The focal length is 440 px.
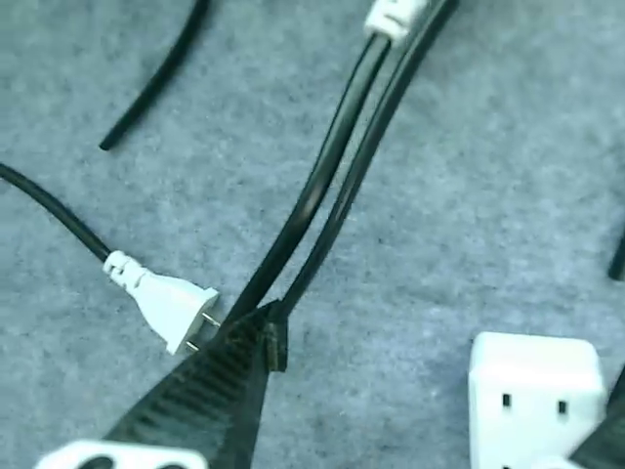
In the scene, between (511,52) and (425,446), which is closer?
(511,52)

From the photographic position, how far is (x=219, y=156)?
5.55 inches

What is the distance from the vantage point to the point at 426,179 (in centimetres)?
12.4

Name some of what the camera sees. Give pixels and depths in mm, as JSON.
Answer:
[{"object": "white outlet socket", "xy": [531, 386], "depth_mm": 108}, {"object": "white two-prong plug", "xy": [170, 309], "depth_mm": 142}]

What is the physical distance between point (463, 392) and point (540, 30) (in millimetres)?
101

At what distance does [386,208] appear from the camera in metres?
0.13

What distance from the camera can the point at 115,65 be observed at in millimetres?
147

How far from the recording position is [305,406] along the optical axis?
14.6cm

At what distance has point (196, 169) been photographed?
14.4 cm

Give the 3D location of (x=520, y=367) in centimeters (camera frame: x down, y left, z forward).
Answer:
(3.3, -4.9, 10.9)

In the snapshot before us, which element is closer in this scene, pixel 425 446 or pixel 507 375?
pixel 507 375

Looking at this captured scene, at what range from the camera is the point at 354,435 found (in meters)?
0.14

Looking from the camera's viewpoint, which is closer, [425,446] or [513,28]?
[513,28]

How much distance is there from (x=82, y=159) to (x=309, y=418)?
119mm

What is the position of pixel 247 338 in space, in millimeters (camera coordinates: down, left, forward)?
(26, 19, 109)

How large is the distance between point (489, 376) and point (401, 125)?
70mm

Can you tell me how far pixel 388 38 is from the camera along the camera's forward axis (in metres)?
0.11

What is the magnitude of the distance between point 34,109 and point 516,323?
17.6 cm
